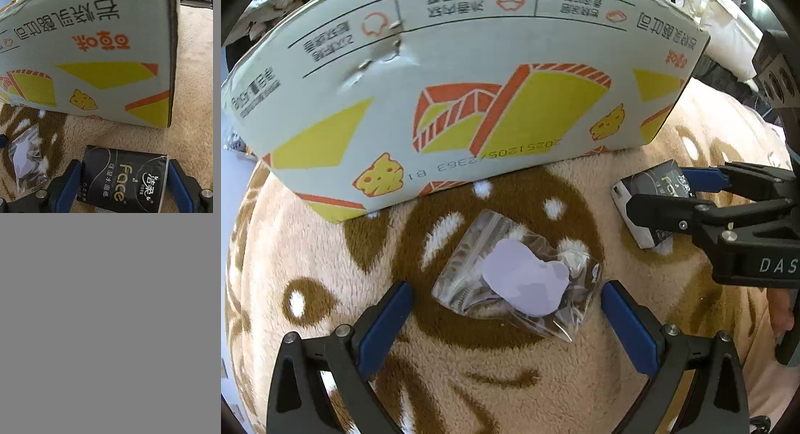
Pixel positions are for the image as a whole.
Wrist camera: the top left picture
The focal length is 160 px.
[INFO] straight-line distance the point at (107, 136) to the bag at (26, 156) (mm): 89
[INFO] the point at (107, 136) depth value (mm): 134
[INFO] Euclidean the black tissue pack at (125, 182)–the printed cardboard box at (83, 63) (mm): 77
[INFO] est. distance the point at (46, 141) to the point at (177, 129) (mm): 126
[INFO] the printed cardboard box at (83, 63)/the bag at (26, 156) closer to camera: printed cardboard box
